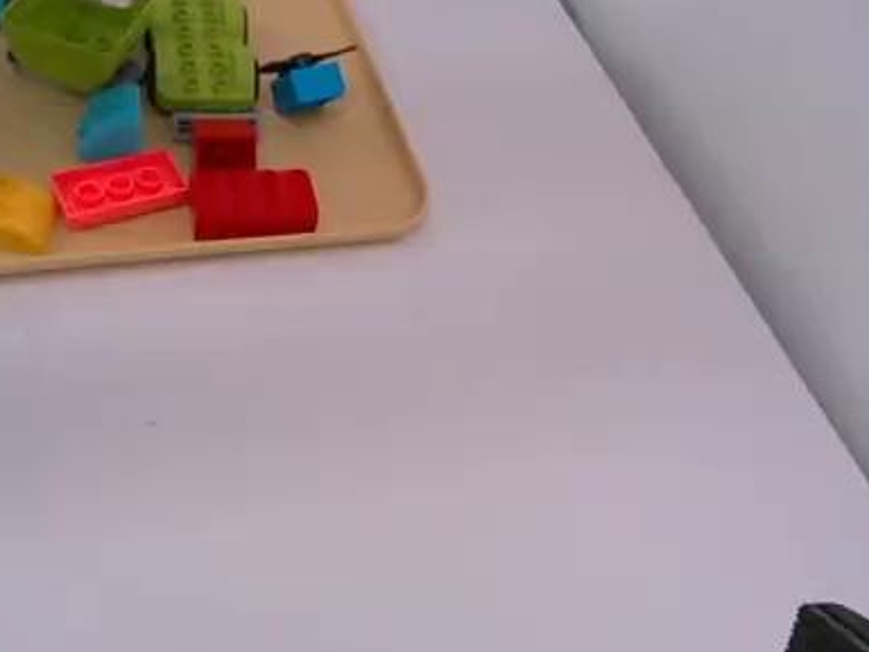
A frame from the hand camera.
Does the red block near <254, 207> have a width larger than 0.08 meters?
no
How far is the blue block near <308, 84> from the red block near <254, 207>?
It comes to 0.093 meters.
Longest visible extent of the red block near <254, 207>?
Around 0.063 meters, longest side.
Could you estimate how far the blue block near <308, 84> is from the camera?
The depth is 0.502 meters.
